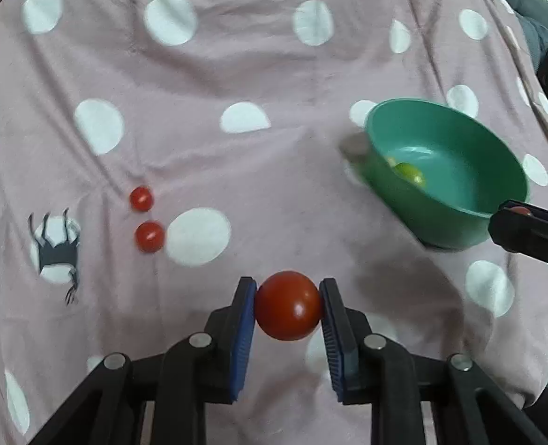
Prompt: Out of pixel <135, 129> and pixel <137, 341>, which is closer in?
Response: Pixel <137, 341>.

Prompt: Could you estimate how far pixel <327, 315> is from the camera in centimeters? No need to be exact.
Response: 10 cm.

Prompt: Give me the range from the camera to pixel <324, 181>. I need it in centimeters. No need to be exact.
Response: 30 cm.

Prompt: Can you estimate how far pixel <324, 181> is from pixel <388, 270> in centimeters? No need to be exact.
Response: 12 cm.

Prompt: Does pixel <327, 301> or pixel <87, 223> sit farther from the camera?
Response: Pixel <87, 223>.

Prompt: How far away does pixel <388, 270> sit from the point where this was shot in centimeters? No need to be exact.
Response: 23 cm.

